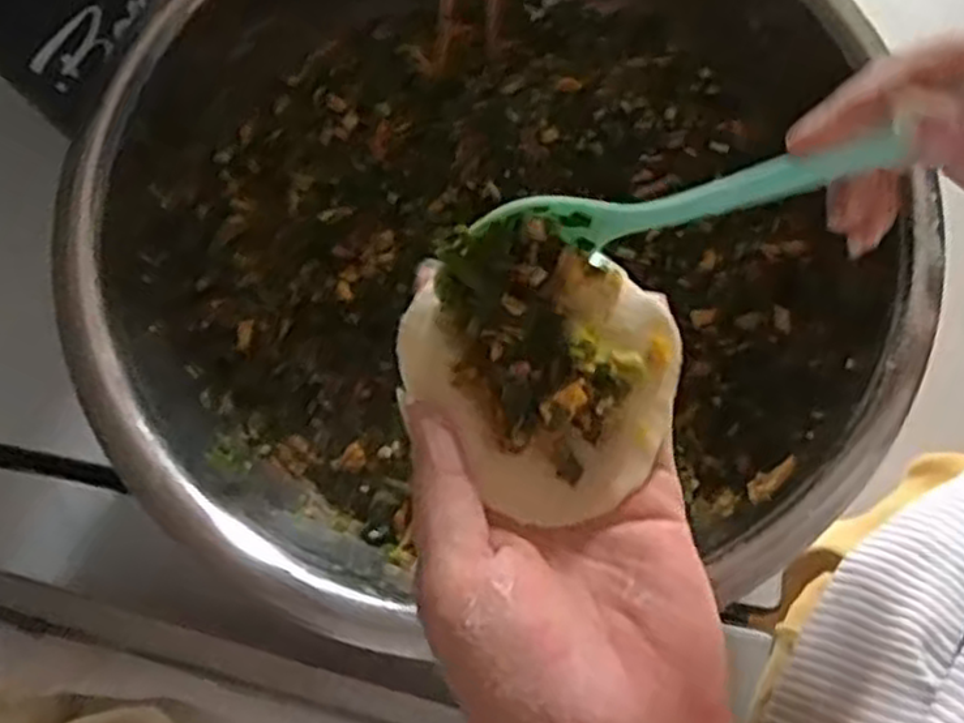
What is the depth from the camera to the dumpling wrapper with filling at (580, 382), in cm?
27.0
